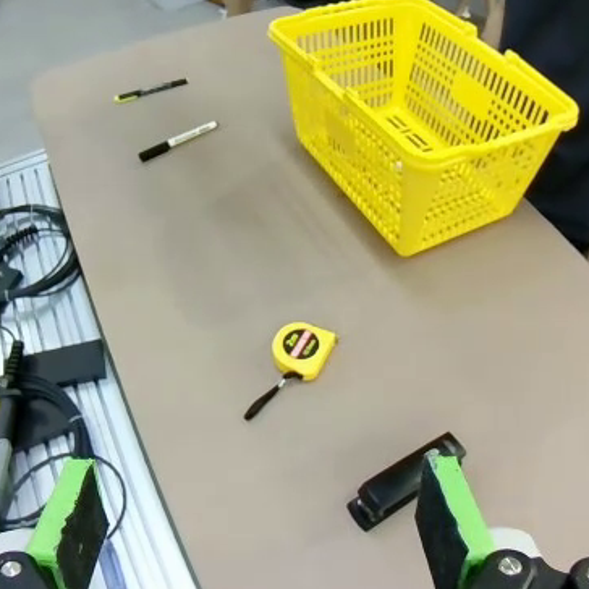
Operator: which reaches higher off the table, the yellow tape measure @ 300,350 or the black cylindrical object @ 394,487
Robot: the black cylindrical object
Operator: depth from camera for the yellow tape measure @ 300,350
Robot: approximately 24.0 inches
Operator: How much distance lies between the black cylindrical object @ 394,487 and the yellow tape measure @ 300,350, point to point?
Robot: approximately 7.1 inches
